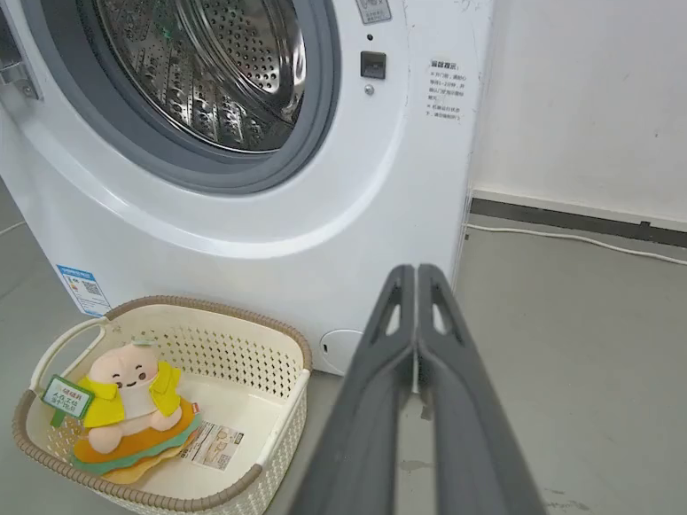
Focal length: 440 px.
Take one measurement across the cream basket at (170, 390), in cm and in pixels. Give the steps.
True size: about 25.7 cm
Opposite edges: (125, 506), (206, 302)
Size in pixels = sqrt((206 - 125)^2 + (506 - 302)^2) = 219 px
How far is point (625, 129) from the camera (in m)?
0.852
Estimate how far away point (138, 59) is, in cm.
56.2
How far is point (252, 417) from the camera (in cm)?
62.3
